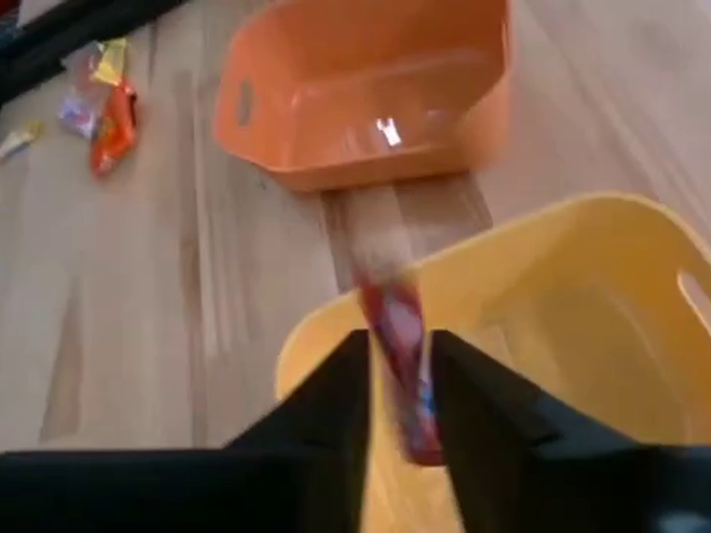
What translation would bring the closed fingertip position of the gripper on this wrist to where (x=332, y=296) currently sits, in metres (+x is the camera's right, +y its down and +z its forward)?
(-0.024, -0.002, 0.154)

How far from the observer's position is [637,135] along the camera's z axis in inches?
9.25

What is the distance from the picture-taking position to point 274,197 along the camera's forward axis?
30.6cm

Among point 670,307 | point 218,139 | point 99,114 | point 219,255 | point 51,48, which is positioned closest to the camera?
point 670,307

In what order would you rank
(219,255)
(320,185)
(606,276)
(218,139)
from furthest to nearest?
(219,255) → (320,185) → (218,139) → (606,276)

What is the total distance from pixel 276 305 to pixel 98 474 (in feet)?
0.791

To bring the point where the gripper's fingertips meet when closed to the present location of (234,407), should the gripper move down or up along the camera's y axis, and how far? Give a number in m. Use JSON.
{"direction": "down", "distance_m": 0.058}

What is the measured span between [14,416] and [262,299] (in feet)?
0.642

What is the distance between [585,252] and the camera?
189 millimetres

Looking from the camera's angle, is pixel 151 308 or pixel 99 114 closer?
pixel 151 308

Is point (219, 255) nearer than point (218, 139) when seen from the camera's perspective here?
No

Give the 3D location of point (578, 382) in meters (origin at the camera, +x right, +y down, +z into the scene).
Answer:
(0.089, 0.046, 0.190)

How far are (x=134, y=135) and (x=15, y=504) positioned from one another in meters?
0.388

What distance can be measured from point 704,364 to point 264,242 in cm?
22.6

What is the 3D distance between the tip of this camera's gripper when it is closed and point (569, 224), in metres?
0.103

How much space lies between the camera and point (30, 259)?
0.376 metres

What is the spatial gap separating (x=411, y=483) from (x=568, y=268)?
109mm

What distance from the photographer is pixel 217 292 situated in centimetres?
29.4

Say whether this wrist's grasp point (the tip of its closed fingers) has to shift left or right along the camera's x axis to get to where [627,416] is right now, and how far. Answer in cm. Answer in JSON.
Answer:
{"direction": "right", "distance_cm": 9.2}

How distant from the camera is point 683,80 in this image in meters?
0.236

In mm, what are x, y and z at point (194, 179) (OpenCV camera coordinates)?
(-114, -61, 340)

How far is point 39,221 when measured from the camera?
0.391 metres

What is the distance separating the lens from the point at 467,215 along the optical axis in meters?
0.252

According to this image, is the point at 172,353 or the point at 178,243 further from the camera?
the point at 178,243

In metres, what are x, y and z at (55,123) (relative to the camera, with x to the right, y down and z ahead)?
(-0.276, -0.131, 0.441)

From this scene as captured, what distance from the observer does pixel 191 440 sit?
0.262 metres

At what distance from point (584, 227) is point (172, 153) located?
0.296 meters
